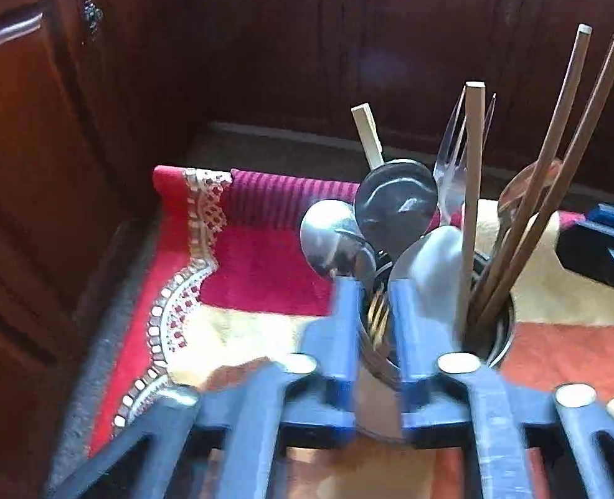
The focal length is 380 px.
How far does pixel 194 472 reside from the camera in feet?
0.21

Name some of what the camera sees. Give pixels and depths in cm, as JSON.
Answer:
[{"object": "fork", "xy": [454, 161], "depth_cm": 17.9}, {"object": "patterned cloth", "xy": [252, 266], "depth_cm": 32.3}, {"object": "metal utensil cup", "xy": [497, 341], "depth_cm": 17.5}]

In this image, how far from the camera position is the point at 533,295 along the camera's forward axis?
28.5cm

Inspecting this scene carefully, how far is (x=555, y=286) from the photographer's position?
11.11 inches

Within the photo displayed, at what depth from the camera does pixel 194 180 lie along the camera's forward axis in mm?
332

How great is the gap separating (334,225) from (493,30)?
82.7 cm

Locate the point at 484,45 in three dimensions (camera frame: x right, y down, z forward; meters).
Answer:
(0.405, -0.476, 0.737)

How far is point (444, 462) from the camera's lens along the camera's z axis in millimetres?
233

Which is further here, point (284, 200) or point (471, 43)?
point (471, 43)

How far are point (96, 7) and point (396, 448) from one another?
791 mm

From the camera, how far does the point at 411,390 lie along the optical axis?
7.7 centimetres

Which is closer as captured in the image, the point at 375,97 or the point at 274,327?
the point at 274,327

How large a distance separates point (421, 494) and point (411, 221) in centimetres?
19.8

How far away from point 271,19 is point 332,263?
0.87m

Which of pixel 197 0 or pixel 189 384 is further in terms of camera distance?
pixel 197 0

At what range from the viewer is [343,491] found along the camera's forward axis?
227 mm

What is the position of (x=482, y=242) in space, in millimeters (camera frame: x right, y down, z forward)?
(143, -4, 291)

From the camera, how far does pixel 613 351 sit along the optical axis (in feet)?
0.85
